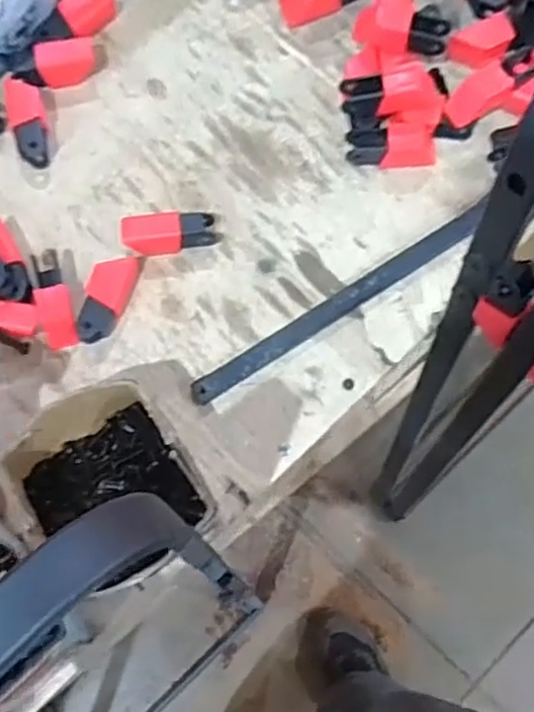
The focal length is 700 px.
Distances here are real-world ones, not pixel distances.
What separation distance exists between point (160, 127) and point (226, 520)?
1.302 feet

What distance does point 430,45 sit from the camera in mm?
729

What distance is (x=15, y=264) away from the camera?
0.66 metres

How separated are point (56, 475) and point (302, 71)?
47.2cm

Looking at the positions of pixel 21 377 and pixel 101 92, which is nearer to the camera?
pixel 21 377

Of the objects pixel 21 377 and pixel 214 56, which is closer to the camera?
pixel 21 377

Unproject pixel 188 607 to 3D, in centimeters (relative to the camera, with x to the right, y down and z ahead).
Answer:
(-14.5, 46.7, 124.9)

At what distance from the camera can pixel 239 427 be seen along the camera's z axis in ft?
2.08

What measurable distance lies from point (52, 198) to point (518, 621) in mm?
1142

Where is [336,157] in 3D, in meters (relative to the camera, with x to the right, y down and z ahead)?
(0.065, -0.189, 0.734)

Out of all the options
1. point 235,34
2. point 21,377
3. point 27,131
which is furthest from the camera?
point 235,34

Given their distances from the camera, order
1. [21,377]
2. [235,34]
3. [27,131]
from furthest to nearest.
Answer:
1. [235,34]
2. [27,131]
3. [21,377]

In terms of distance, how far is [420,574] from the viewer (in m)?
1.32

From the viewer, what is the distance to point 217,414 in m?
0.64

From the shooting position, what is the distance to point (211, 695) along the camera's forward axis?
1213 millimetres

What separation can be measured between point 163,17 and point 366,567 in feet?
3.25

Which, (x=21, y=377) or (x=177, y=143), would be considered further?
(x=177, y=143)

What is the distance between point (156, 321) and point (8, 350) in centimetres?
13.8

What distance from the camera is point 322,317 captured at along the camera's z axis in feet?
2.20

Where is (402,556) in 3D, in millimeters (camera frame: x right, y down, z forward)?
(256, 386, 1328)

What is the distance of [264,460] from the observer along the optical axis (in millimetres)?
631

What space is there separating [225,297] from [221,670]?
2.742ft

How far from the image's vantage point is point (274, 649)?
4.076ft
